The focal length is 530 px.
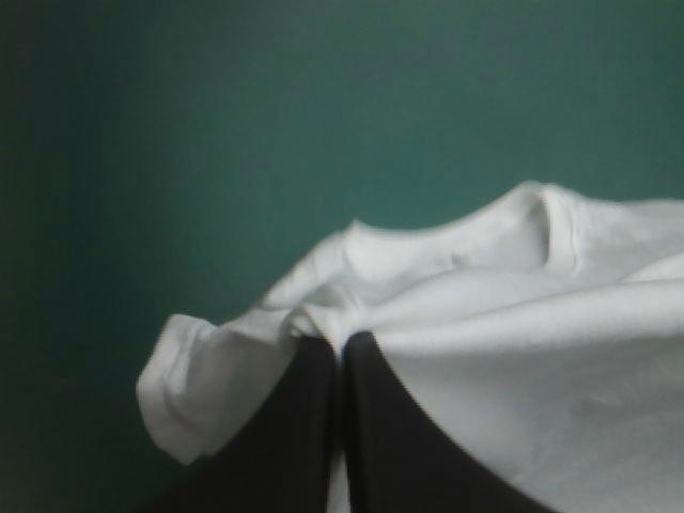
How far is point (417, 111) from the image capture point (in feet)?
1.445

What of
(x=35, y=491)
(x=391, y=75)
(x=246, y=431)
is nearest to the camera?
(x=246, y=431)

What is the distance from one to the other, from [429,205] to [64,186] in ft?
0.871

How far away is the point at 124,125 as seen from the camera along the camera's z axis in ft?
1.267

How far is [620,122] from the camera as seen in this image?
0.473 m

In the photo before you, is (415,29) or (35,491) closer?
(35,491)

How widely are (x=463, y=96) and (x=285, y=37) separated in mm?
157

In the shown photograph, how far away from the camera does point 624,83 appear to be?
487 millimetres

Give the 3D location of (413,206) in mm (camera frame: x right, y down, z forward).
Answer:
(59, -18, 415)

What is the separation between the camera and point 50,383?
332mm

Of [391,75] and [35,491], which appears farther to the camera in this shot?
[391,75]

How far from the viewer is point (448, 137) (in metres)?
0.439

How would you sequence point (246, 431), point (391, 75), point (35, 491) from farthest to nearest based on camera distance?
point (391, 75) → point (35, 491) → point (246, 431)

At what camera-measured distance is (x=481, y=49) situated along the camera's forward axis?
463mm

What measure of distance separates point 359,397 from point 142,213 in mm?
318

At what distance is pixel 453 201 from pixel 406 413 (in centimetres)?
35.3

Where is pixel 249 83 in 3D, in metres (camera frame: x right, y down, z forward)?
(-0.068, -0.114, 0.412)

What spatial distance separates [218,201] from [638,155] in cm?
35.9

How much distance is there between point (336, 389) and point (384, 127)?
347 mm

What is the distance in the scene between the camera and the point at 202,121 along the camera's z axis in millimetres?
399

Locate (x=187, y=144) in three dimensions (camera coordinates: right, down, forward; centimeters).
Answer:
(-11.1, -6.4, 39.4)

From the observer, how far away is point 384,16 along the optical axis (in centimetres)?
45.1

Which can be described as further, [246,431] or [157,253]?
[157,253]
